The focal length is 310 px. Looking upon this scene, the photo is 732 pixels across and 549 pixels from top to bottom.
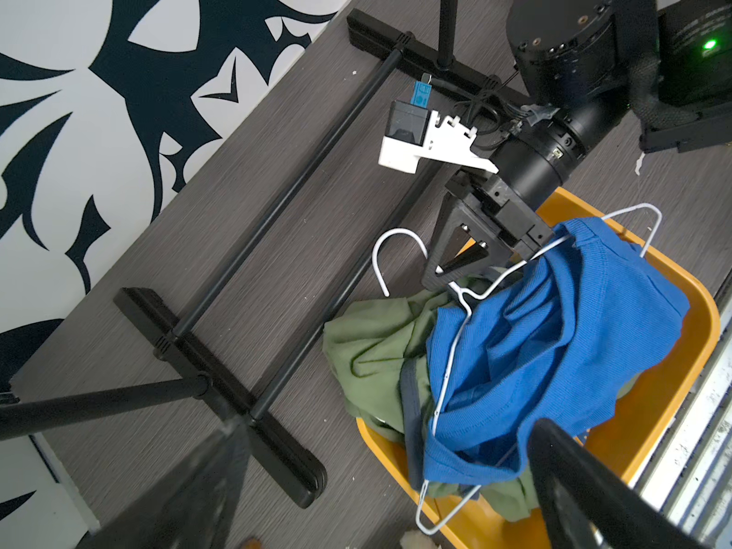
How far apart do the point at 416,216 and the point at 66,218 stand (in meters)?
0.488

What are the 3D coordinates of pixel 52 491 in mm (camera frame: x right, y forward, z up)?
(-460, 490, -298)

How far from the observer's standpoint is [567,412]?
24.5 centimetres

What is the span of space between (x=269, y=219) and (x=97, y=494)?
0.415m

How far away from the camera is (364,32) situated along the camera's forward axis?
49.3cm

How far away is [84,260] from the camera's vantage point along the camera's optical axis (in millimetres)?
495

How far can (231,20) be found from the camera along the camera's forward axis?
45.1 centimetres

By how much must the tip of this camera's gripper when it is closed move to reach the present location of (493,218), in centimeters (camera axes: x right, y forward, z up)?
(9.2, 13.0, 8.7)

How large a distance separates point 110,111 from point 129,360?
0.324 meters

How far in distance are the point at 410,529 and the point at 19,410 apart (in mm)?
375

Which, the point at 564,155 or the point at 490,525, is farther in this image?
the point at 490,525

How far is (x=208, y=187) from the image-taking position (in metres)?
0.524

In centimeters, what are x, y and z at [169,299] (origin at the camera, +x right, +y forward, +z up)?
(-30.0, 48.8, -3.5)

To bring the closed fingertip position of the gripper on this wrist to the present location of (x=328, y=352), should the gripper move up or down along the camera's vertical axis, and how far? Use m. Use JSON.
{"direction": "down", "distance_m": 0.022}

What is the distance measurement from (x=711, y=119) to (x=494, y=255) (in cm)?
14.3

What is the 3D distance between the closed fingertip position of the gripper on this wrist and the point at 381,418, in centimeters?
21.1

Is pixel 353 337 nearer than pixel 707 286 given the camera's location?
Yes

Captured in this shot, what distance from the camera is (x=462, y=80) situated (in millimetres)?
440

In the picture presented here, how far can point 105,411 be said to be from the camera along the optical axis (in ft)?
0.944

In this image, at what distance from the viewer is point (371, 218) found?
0.457 meters

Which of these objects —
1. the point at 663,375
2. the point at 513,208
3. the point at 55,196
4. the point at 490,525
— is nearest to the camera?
the point at 513,208

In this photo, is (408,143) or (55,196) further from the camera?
(55,196)

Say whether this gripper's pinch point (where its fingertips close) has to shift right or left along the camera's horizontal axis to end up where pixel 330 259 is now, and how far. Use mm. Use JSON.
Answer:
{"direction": "left", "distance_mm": 56}

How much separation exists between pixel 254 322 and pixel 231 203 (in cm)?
18.9

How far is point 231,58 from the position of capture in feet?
1.584

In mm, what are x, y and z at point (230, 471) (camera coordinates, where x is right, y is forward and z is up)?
(-37, 90, -51)

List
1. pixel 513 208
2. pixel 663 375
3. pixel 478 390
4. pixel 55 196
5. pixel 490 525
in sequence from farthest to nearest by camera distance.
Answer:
pixel 55 196, pixel 490 525, pixel 663 375, pixel 478 390, pixel 513 208
